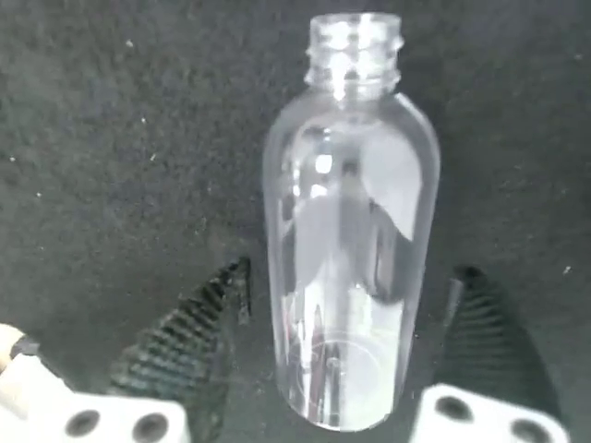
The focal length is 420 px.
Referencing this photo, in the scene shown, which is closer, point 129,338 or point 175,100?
point 175,100

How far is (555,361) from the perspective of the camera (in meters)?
0.147

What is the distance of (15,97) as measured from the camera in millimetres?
123

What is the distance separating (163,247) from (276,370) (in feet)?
0.224

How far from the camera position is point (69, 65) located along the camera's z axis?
116 millimetres

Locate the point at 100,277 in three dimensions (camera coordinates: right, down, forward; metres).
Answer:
(-0.071, 0.023, 0.156)

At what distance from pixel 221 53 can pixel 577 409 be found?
17.7 cm

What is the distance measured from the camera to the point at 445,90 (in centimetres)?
10.8

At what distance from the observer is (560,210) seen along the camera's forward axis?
0.119m

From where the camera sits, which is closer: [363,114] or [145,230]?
[363,114]

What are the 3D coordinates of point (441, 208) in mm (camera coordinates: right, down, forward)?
(45, -2, 125)

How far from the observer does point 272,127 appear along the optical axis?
117 millimetres

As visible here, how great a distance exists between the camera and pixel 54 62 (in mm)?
116

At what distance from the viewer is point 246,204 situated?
0.132m

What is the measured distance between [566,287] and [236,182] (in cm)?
10.8

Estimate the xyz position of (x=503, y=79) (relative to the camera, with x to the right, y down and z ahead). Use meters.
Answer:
(0.053, -0.034, 0.104)

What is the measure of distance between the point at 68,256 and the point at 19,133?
4.7cm

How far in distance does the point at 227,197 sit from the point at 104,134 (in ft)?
0.134

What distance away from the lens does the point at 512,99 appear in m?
0.106

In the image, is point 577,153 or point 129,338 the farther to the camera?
point 129,338
